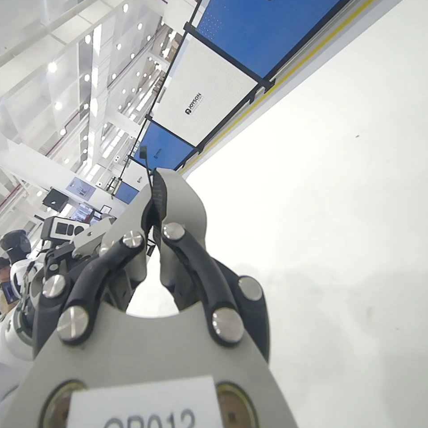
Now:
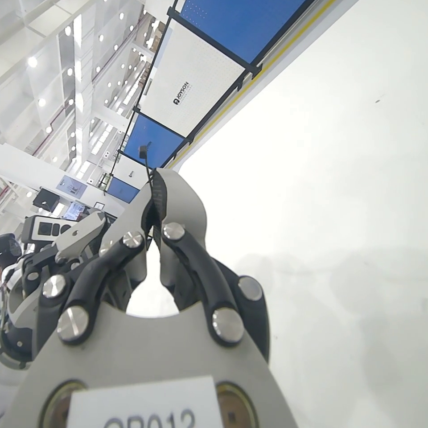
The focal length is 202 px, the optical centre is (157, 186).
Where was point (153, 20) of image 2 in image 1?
[170, 31]
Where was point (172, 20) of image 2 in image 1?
[188, 34]
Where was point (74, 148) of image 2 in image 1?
[85, 151]
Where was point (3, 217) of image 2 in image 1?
[13, 214]
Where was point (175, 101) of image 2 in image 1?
[187, 111]
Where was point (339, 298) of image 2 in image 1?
[313, 303]
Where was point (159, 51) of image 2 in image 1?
[175, 61]
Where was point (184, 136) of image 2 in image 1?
[194, 145]
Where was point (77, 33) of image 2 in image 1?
[96, 41]
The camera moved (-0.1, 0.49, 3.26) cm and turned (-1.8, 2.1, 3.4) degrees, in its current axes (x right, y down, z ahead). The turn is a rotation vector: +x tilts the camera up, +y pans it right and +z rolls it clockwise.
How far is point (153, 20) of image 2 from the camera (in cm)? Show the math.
Match in image 1: (170, 31)
Lens distortion: small
Corrected for the turn = (170, 31) rotated by (1.8, -2.1, -3.4) degrees = (153, 21)
Shift in y = 21 − 20 = 1 px, too small to triangulate
Depth by eye ≈ 634.5 cm
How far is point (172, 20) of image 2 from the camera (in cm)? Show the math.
Match in image 1: (188, 34)
Lens distortion: small
Corrected for the turn = (188, 34) rotated by (1.8, -2.1, -3.4) degrees = (172, 23)
Shift in y = 23 − 20 = 3 px, too small to triangulate
Depth by eye ≈ 207.8 cm
